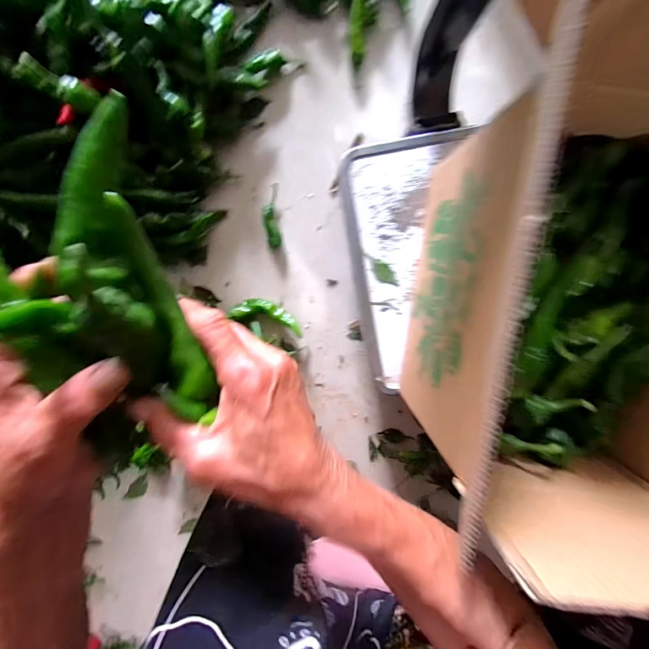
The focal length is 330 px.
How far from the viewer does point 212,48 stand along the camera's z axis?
1.381 ft

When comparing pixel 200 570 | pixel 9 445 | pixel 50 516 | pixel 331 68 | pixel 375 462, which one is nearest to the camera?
pixel 9 445

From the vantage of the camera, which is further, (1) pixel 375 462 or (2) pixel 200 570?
(1) pixel 375 462

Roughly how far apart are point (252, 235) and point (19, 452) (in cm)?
41.6

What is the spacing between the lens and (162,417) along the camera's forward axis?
0.621 feet

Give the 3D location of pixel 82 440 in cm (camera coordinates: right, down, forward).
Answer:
(-14.9, 7.1, 20.3)

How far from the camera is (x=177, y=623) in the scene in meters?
0.201

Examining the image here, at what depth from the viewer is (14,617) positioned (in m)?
0.211

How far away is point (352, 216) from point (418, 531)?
359mm

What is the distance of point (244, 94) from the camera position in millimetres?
490

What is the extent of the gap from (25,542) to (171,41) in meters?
0.537

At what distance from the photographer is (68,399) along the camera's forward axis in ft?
0.572

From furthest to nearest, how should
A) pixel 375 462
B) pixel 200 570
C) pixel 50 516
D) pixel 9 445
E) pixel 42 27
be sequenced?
1. pixel 375 462
2. pixel 42 27
3. pixel 200 570
4. pixel 50 516
5. pixel 9 445

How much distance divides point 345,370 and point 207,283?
26.9cm

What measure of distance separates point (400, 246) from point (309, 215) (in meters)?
0.166

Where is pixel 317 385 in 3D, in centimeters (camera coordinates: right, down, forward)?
(-1.2, 10.5, 57.1)

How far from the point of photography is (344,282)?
0.545 meters

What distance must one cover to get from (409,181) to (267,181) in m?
0.225

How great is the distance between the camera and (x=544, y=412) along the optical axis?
10.85 inches

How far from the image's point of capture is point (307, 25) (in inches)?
19.33

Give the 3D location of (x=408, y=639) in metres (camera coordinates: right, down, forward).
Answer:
(0.080, 0.302, 0.317)

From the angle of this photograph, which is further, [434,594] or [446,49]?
[446,49]
